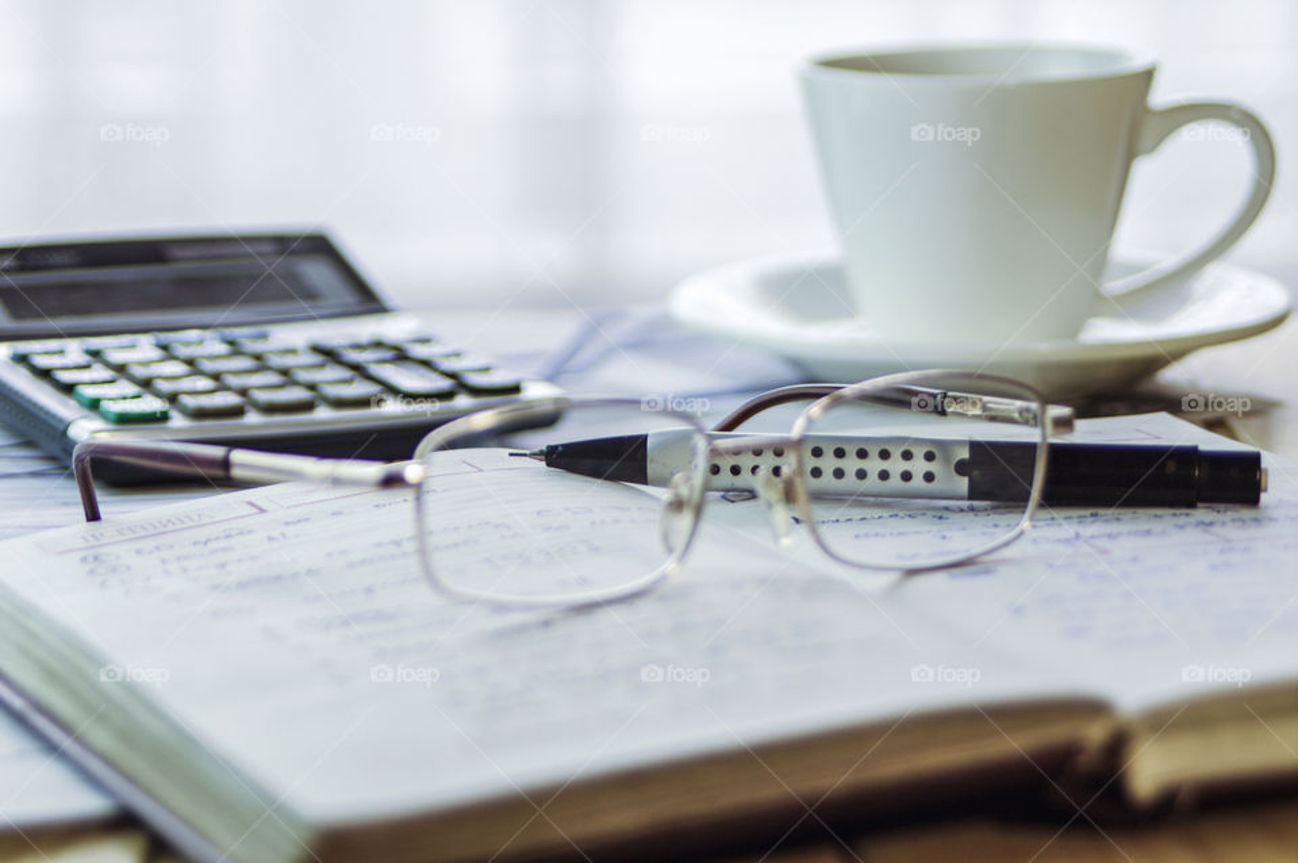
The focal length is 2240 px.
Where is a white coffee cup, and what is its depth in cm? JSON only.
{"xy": [995, 183], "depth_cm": 50.8}
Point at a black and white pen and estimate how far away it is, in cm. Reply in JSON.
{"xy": [936, 468], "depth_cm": 43.0}
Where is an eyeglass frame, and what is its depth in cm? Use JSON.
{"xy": [477, 424], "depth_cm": 39.4}
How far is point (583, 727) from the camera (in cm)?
32.6
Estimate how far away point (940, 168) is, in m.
0.510
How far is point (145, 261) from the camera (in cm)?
57.2
